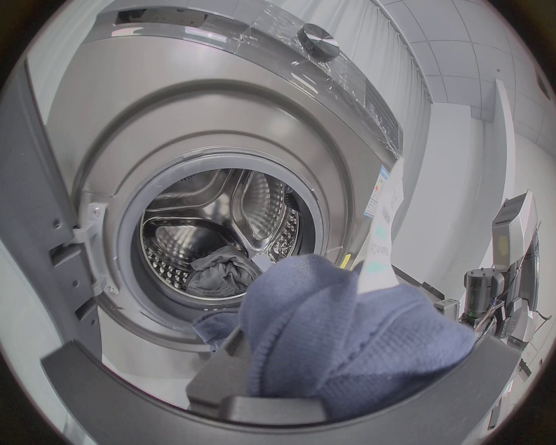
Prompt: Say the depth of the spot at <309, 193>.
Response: 205 mm.

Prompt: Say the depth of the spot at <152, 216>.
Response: 363 mm.

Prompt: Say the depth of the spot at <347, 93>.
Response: 155 mm.

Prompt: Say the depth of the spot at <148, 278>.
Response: 192 mm.

